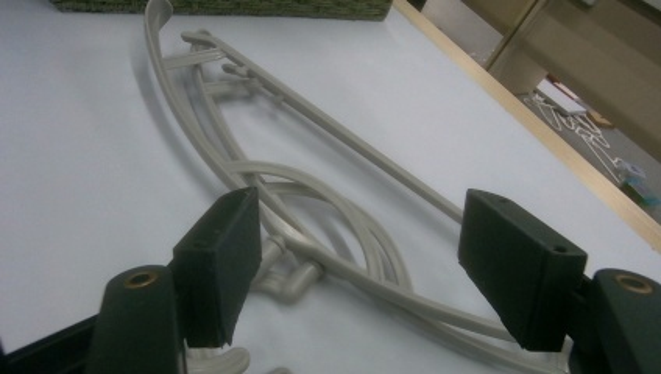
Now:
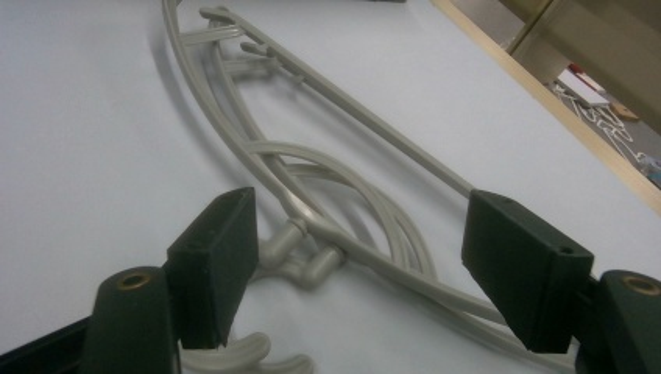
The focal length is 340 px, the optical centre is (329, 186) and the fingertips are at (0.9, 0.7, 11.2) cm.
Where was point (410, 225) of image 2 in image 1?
[386, 238]
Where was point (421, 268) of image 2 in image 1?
[396, 281]
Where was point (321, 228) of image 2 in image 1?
[300, 244]
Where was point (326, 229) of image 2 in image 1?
[304, 245]
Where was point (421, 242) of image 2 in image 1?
[397, 255]
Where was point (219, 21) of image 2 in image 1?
[200, 44]
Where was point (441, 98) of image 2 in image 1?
[417, 114]
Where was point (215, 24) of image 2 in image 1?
[197, 47]
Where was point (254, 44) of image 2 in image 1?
[235, 66]
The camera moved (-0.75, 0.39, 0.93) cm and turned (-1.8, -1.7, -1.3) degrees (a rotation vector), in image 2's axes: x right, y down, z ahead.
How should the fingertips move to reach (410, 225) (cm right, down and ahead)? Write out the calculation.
Match in image 1: (386, 238)
Lens distortion: small
With the camera's turn undone = (386, 238) rotated by (1.8, 1.7, 1.3) degrees = (395, 229)
Disparity in x = 395 - 410 = -15 px
Pixels from centre = 395 - 329 = 66 px
Depth = (focal length * move right - pixels from centre * move ahead) / disparity = (340 * (-0.75) - 66 * 0.93) / (-15) = (-255 - 61.38) / (-15) = -316.38 / (-15) = 21.1 cm
Right of the camera = (x - centre x) * depth / focal length = (410 - 329) * 21.1 / 340 = 5.0 cm
Down from the camera = (y - centre y) * depth / focal length = (225 - 186) * 21.1 / 340 = 2.4 cm
From the fingertips = (right, down, depth) - fingertips = (5.0, 2.4, 21.1) - (0.9, 0.7, 11.2) = (4.1, 1.7, 9.9) cm
Is that point where the fingertips would close? no
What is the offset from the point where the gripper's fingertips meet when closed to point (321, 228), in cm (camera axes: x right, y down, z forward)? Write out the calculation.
Match in image 1: (300, 244)
Lens distortion: small
With the camera's turn undone = (300, 244) rotated by (1.8, 1.7, 1.3) degrees = (309, 232)
Disparity in x = 309 - 321 = -12 px
Pixels from centre = 309 - 329 = -20 px
Depth = (focal length * move right - pixels from centre * move ahead) / disparity = (340 * (-0.75) - (-20) * 0.93) / (-12) = (-255 - (-18.6)) / (-12) = -236.4 / (-12) = 19.7 cm
Right of the camera = (x - centre x) * depth / focal length = (321 - 329) * 19.7 / 340 = -0.5 cm
Down from the camera = (y - centre y) * depth / focal length = (228 - 186) * 19.7 / 340 = 2.4 cm
From the fingertips = (right, down, depth) - fingertips = (-0.5, 2.4, 19.7) - (0.9, 0.7, 11.2) = (-1.4, 1.7, 8.5) cm
Is that point where the fingertips would close? no
